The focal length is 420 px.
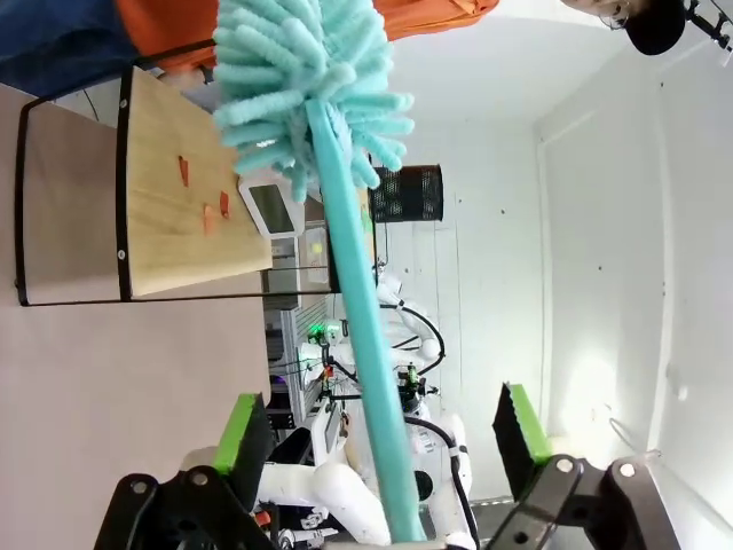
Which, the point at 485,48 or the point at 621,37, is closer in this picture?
the point at 621,37

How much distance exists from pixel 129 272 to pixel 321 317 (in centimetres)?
256.4

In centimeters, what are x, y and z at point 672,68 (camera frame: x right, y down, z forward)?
(145.9, -101.9, 140.7)

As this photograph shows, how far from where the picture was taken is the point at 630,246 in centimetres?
212.6

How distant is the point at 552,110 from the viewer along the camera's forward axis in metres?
2.970

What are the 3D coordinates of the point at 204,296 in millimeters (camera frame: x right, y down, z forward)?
(-316, 29, 764)

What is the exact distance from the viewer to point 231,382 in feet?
2.846

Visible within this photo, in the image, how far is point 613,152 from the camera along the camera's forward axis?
2.192m

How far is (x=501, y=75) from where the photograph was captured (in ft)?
8.135

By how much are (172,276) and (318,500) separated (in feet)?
2.439

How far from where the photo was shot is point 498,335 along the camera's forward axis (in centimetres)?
371.6

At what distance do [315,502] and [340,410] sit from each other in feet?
6.376

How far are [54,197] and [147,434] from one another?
1.177 ft

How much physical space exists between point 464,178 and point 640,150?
186.4 centimetres

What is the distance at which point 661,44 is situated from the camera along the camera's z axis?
43.7cm

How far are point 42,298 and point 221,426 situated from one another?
0.529 metres

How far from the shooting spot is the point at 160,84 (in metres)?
0.332

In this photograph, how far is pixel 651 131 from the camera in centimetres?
173.4

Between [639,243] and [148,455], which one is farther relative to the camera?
[639,243]

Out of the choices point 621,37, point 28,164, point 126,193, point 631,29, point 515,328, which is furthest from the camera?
point 515,328

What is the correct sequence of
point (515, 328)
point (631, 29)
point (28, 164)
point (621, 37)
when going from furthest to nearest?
point (515, 328) > point (621, 37) > point (631, 29) > point (28, 164)

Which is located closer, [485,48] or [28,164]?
[28,164]

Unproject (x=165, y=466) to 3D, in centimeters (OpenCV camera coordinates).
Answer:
(-32.0, 29.3, 55.9)
